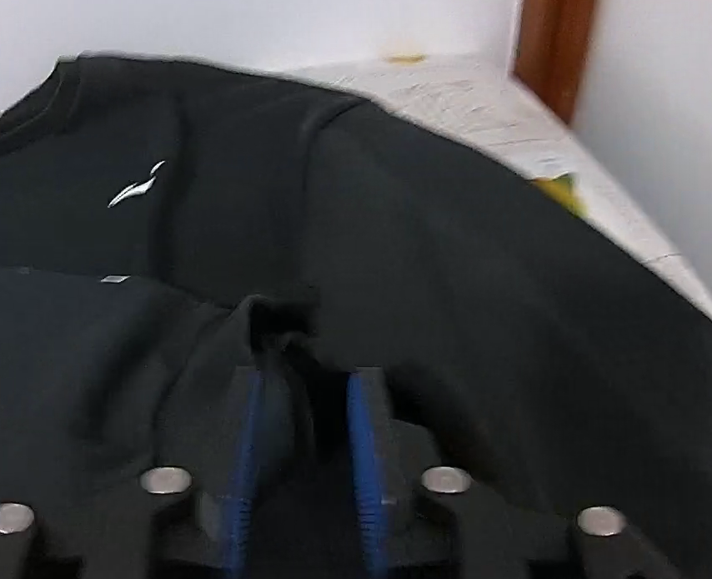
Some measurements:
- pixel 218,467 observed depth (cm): 8.6
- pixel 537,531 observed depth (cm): 7.8
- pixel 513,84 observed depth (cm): 40.1
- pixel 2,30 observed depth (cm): 28.5
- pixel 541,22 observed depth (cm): 37.5
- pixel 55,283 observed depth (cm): 21.7
